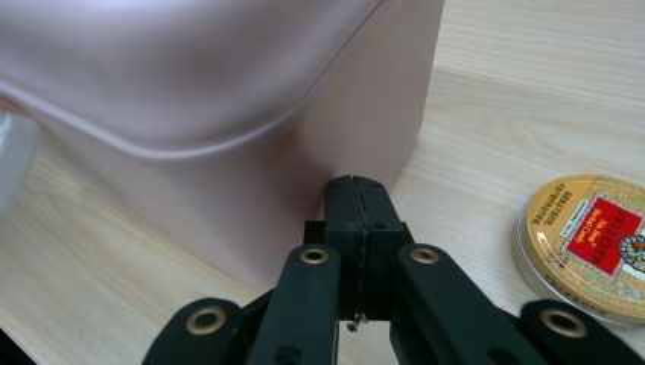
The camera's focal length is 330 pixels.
### What's the distance between the round gold tin @ (x=589, y=244) and the spot at pixel (x=397, y=161)?
Somewhere around 3.8 in.

### What's the distance between the spot at pixel (x=578, y=266) and the spot at pixel (x=374, y=329)?
Somewhere around 3.6 in.

### What's the distance between the spot at pixel (x=584, y=128) and the spot at pixel (x=606, y=122)?
Somewhere around 0.6 in.

### What's the distance between the spot at pixel (x=201, y=219) and the spot at pixel (x=586, y=104)?
Somewhere around 10.2 in.

### Compare the depth of the round gold tin @ (x=589, y=244) and the spot at pixel (x=397, y=161). Which is farther?
The spot at pixel (x=397, y=161), it's more distant.

### Tell me: the spot at pixel (x=606, y=122) or the spot at pixel (x=578, y=266), which is nearer the camera?
That would be the spot at pixel (x=578, y=266).

### The spot at pixel (x=374, y=329) — depth?
6.1 in.

